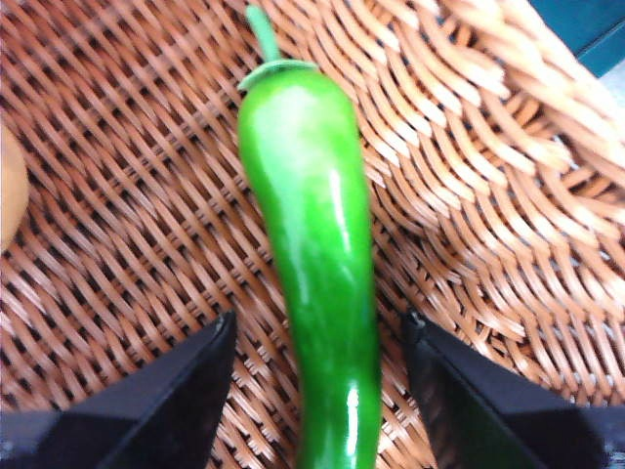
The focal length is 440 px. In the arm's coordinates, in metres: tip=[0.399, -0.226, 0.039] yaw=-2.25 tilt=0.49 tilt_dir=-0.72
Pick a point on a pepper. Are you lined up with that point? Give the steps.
Pepper: pixel (312, 263)
Spot straight below the gripper: (323, 341)
Gap right in the picture ≈ -0.003 m
Gap up in the picture ≈ 0.022 m
Picture right, in the arm's axes = (cos(yaw), sin(yaw)) = (cos(-2.25), sin(-2.25)) = (-0.628, -0.778)
Picture up, in the arm's axes = (-sin(yaw), cos(yaw)) = (0.778, -0.628)
Move = gap right × picture right + gap up × picture up = -0.003 × (-0.628, -0.778) + 0.022 × (0.778, -0.628) = (0.019, -0.011) m
Target = tip + move = (0.399, -0.226) + (0.019, -0.011) = (0.418, -0.237) m
Length of the move = √(0.019² + (-0.011)²) = 0.022 m
Lined up (within 0.02 m)? 0.022 ≥ 0.02, so no
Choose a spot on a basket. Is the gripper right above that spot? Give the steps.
Basket: pixel (146, 194)
Spot straight below the gripper: (323, 341)
Gap right in the picture ≈ -0.055 m
Gap up in the picture ≈ 0.046 m
Picture right, in the arm's axes = (cos(yaw), sin(yaw)) = (cos(-2.25), sin(-2.25)) = (-0.628, -0.778)
Picture up, in the arm's axes = (-sin(yaw), cos(yaw)) = (0.778, -0.628)
Move = gap right × picture right + gap up × picture up = -0.055 × (-0.628, -0.778) + 0.046 × (0.778, -0.628) = (0.070, 0.014) m
Target = tip + move = (0.399, -0.226) + (0.070, 0.014) = (0.469, -0.212) m
Length of the move = √(0.070² + 0.014²) = 0.071 m
Lined up (within 0.02 m)? 0.071 ≥ 0.02, so no
